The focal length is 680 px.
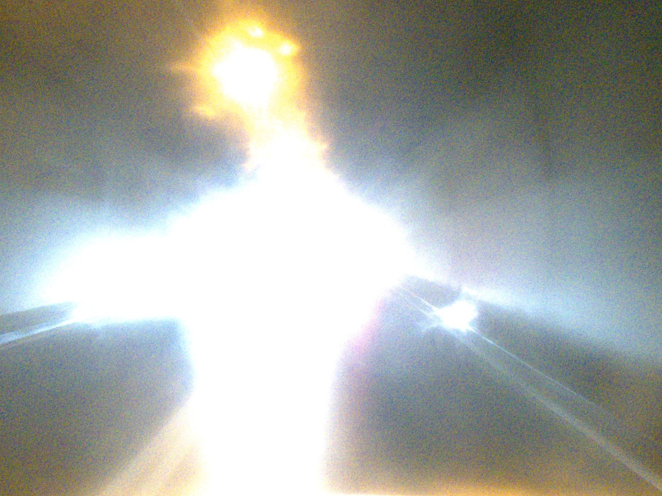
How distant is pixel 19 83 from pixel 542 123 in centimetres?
962

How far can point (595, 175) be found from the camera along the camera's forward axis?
1040cm

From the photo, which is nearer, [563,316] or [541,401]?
[541,401]

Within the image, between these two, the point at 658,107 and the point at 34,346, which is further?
the point at 34,346

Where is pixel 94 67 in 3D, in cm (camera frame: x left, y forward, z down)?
(451, 1311, -329)

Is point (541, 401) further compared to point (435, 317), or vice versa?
point (435, 317)

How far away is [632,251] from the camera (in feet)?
29.4

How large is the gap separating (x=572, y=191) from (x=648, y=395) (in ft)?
17.9

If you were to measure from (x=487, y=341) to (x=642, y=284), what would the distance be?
10.1 feet

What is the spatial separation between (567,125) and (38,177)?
35.9ft

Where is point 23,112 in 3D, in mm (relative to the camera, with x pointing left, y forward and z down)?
(6006, 13445, -2526)

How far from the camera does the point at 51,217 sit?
50.6ft

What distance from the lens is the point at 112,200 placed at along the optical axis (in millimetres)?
19958

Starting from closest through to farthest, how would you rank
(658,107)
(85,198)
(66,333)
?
1. (658,107)
2. (66,333)
3. (85,198)

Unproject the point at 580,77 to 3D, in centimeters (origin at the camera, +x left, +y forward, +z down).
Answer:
(-373, 1001, -242)

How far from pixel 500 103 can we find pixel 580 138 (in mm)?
3968

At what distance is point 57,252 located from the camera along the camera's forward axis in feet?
53.6

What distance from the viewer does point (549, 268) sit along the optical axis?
12509 millimetres

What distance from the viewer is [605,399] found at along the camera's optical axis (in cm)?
636

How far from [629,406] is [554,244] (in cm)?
635

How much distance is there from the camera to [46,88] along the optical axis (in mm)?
13964

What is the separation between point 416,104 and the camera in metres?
17.4

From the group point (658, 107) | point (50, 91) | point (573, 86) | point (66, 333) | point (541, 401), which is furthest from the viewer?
point (50, 91)
